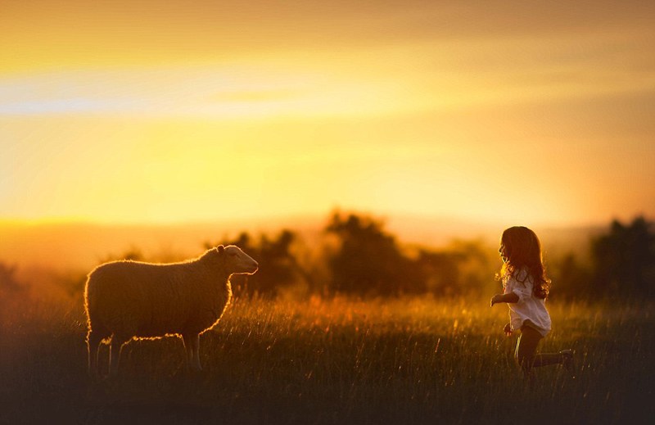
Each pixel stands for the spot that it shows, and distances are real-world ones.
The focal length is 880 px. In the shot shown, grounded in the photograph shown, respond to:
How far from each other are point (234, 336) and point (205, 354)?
34.1 inches

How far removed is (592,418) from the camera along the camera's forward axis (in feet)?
34.3

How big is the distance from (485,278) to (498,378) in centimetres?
3912

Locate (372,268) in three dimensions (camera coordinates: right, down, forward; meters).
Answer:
(2.67, 3.27, 51.34)

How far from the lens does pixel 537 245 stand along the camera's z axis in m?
11.0

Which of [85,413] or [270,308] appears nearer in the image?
[85,413]

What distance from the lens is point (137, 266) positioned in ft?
39.1

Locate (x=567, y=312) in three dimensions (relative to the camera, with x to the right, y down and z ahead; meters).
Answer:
(5.49, 2.28, 20.00)

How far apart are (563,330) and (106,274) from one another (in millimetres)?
9107

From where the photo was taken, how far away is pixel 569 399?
11.0 m

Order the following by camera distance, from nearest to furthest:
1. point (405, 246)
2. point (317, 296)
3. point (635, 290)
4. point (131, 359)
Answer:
1. point (131, 359)
2. point (317, 296)
3. point (635, 290)
4. point (405, 246)

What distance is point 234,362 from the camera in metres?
12.2

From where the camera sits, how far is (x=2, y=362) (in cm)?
1219

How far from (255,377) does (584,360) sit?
5.04 m

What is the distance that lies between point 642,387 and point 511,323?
2.37m

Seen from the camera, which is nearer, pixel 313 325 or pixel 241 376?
pixel 241 376

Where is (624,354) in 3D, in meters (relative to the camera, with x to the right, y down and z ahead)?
(4.79, 2.29, 14.12)

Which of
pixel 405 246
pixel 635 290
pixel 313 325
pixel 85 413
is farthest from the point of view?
pixel 405 246

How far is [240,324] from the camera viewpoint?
13.6 meters

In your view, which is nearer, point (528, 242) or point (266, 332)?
point (528, 242)

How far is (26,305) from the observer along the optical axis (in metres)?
15.8

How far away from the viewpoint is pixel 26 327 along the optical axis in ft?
44.8

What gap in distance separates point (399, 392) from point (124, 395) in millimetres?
3443
